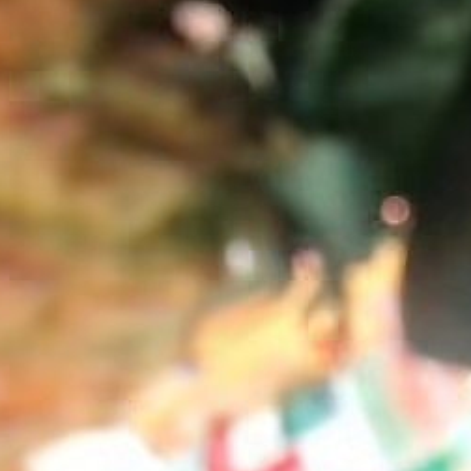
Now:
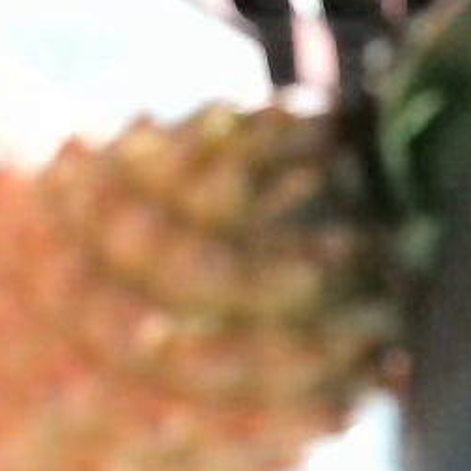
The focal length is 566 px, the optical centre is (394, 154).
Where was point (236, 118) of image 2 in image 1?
moved
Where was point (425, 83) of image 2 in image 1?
moved
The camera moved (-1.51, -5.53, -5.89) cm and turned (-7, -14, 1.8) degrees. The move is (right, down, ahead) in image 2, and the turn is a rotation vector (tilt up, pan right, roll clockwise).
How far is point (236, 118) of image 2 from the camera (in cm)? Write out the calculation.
In image 1: it moved, so can't triangulate
Depth ~ 10.3 cm
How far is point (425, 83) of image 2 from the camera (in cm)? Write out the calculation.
In image 1: it moved, so can't triangulate
Depth ~ 9.7 cm
